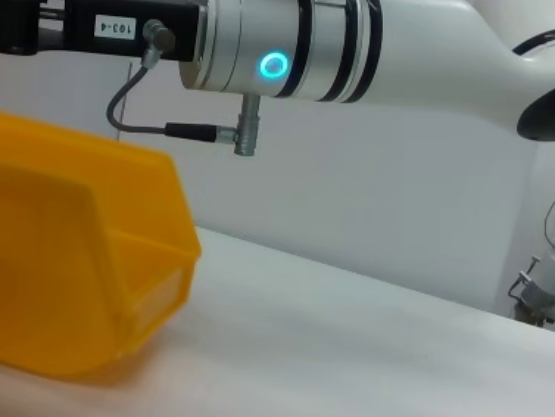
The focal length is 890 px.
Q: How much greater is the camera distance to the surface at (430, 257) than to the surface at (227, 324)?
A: 0.210m.
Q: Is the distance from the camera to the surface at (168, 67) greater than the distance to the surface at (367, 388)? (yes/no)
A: Yes.
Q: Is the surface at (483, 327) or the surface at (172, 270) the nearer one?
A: The surface at (172, 270).
